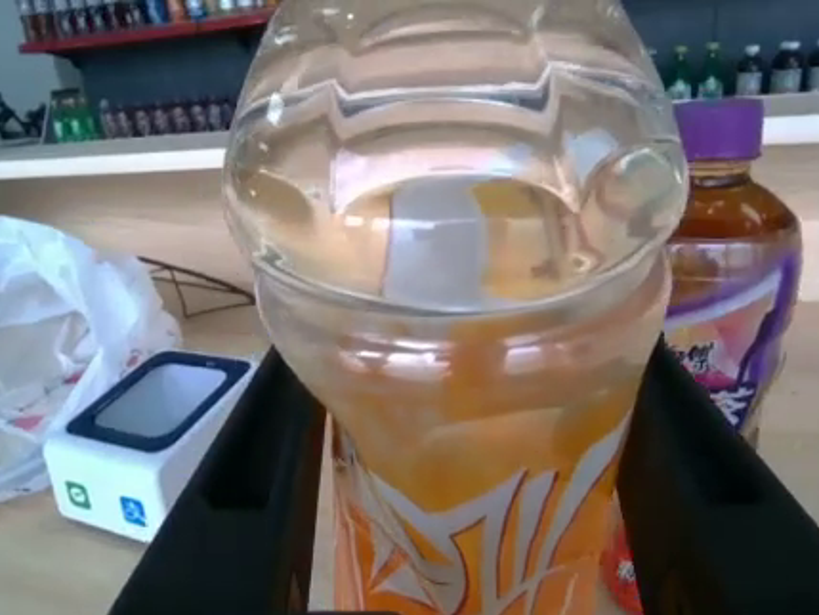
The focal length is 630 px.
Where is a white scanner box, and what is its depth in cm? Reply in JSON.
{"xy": [125, 455], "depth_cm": 35.5}
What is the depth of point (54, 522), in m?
0.397
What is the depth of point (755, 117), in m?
0.202
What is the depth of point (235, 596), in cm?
6.9
